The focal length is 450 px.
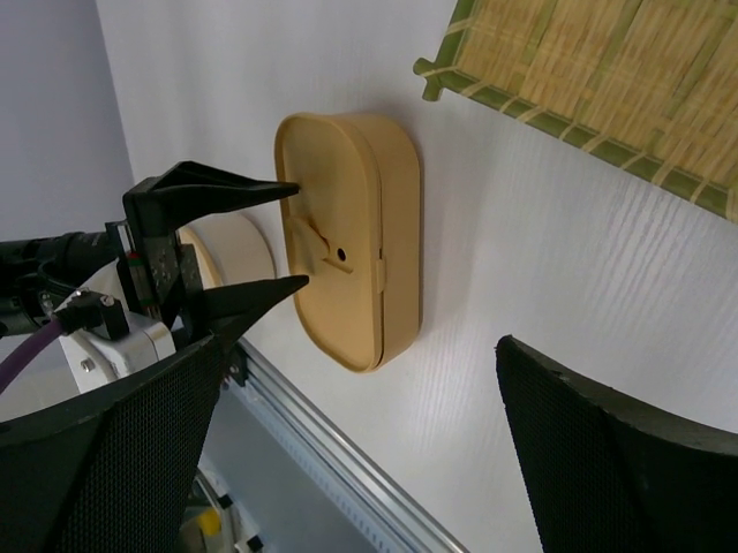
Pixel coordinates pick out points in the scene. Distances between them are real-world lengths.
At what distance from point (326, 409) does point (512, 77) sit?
1.323 feet

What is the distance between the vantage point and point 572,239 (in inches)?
9.36

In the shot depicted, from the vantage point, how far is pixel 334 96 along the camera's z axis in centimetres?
33.4

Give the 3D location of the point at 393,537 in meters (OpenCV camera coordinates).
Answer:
(0.028, 0.285, 0.496)

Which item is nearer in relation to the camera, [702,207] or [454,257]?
[702,207]

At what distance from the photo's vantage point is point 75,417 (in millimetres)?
79

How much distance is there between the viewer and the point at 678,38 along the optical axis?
17.5cm

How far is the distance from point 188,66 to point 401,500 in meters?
0.51

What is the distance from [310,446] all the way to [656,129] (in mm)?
513

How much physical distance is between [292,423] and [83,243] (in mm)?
406

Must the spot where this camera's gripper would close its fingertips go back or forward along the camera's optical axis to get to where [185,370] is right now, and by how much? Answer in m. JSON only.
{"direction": "back", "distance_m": 0.033}

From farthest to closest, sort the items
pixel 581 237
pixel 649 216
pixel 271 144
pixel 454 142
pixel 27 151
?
1. pixel 27 151
2. pixel 271 144
3. pixel 454 142
4. pixel 581 237
5. pixel 649 216

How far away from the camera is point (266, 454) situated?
0.70 meters

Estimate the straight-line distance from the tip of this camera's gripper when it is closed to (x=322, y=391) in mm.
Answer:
377

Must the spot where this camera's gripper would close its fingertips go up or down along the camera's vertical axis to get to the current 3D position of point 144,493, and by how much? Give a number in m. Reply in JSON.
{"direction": "down", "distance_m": 0.026}

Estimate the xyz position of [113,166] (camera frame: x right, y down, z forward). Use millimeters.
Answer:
(-444, -199, 780)

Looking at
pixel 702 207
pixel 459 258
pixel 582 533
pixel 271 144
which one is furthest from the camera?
pixel 271 144

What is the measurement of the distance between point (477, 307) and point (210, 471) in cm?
93.8

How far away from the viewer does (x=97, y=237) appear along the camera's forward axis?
0.26 metres

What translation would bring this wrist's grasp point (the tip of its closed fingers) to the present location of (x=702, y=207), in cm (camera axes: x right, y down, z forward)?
(13.9, -4.9, 3.2)

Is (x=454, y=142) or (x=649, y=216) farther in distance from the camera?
(x=454, y=142)

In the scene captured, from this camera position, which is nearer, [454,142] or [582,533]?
[582,533]

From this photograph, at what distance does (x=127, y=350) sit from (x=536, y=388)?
16.1 cm

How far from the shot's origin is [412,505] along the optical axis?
450 millimetres

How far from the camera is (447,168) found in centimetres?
28.2

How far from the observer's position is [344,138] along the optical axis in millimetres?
266

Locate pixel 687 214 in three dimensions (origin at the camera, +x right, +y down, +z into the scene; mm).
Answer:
(140, -29, 195)
